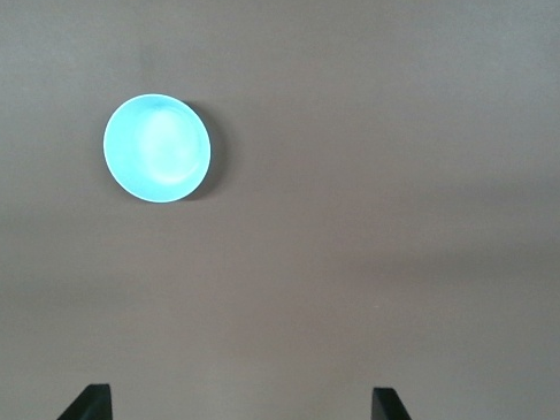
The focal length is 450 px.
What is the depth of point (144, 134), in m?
0.530
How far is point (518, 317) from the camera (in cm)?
59.8
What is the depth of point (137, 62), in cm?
51.0
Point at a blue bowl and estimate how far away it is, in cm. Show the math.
Location: (155, 138)
Endpoints: (156, 94), (156, 201)
Apparent span = 201 - 94 = 107 px
Real span ≈ 12.3 cm
Depth = focal length · real span / apparent span = 450 · 12.3 / 107 = 51.7 cm
